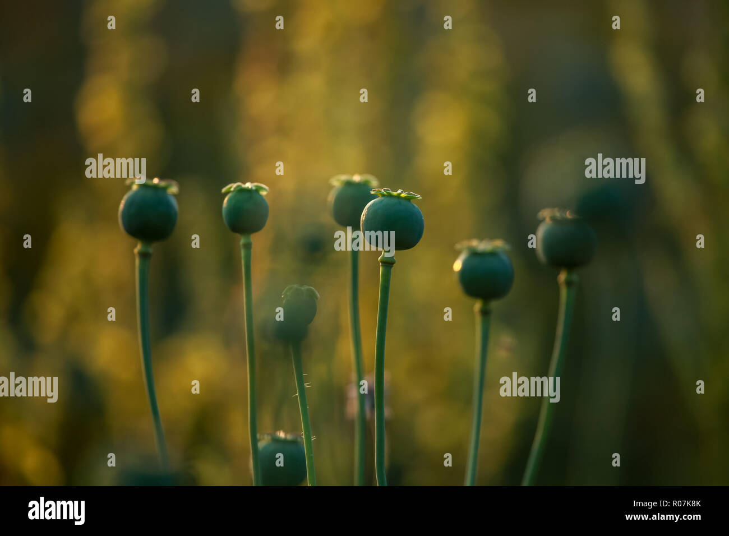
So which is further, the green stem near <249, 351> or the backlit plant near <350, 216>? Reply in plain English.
Of the green stem near <249, 351> and the backlit plant near <350, 216>, the one farther from the camera is the backlit plant.

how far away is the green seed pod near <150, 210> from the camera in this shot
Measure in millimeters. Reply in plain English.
The range from the camera to the green seed pod near <150, 210> is 600 mm.

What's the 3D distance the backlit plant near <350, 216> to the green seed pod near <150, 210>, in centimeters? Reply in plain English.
The backlit plant near <350, 216> and the green seed pod near <150, 210> are 13.2 cm apart.

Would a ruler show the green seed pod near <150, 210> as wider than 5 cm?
no

